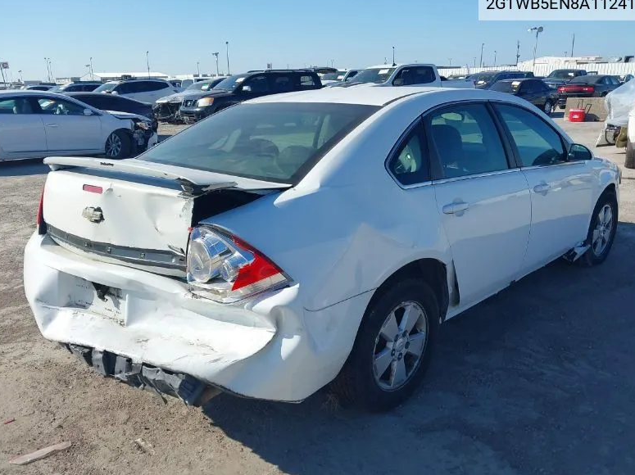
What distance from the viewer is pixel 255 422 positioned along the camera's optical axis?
3148 millimetres

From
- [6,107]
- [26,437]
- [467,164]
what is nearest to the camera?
[26,437]

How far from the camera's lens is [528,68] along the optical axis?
234 ft

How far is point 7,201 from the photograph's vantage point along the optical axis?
8.97 metres

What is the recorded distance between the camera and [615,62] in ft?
184

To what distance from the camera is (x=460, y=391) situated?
3.40 metres

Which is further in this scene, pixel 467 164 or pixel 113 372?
pixel 467 164

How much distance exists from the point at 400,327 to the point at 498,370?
887 mm

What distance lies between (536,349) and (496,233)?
832 mm

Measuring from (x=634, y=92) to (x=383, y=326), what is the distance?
11690mm

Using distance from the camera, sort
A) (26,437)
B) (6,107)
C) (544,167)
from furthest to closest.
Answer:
(6,107)
(544,167)
(26,437)

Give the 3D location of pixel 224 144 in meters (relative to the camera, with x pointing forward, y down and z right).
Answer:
(3.62, -0.56, -0.56)

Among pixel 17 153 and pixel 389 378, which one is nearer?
pixel 389 378

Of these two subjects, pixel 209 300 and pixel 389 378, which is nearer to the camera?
pixel 209 300

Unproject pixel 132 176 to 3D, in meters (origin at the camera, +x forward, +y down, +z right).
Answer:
(2.87, -0.29, -0.88)

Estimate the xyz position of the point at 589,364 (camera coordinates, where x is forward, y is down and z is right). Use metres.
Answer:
(3.69, 0.78, 1.69)

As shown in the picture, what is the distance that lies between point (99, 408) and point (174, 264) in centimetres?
121

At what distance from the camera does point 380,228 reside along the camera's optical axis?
288 centimetres

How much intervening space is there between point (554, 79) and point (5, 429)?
114 feet

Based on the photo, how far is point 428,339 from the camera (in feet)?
11.0

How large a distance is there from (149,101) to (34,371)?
21.8 metres

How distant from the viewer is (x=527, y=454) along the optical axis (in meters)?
2.84

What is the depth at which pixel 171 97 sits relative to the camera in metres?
21.6
